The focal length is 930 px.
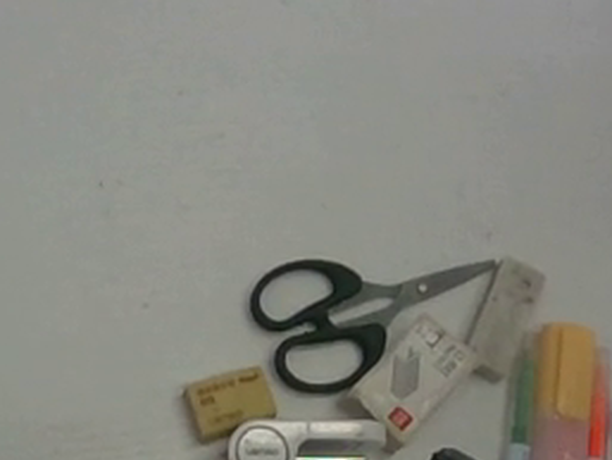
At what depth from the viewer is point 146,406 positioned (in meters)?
0.364

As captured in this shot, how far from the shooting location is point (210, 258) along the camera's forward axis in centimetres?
40.0

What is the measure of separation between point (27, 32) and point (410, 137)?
0.184m

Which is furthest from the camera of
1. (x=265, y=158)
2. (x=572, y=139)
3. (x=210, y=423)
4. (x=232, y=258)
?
(x=572, y=139)

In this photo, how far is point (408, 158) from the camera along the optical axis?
1.472ft

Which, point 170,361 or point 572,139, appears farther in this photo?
point 572,139

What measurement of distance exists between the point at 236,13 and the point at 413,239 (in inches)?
5.45

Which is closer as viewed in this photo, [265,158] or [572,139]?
[265,158]

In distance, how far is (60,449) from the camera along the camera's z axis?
1.140ft

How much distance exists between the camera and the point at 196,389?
360 millimetres

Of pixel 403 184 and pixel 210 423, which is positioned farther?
pixel 403 184

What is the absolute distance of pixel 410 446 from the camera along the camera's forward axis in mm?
385

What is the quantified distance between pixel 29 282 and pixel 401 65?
0.688ft

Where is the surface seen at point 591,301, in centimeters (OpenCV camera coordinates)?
(12.8, 3.4, 43.9)

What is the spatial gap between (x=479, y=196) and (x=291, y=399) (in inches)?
5.42

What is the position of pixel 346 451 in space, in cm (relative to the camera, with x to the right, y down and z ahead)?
(1.5, 8.5, 35.5)

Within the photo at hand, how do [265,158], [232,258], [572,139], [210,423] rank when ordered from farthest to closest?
[572,139], [265,158], [232,258], [210,423]

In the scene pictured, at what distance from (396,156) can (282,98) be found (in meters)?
0.059

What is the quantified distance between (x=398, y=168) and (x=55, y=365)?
0.600ft

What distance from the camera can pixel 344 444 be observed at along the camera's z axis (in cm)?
35.6

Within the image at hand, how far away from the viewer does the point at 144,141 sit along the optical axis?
16.45 inches

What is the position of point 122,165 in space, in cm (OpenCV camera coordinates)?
(-8.1, -2.8, 41.0)

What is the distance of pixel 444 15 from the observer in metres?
0.491
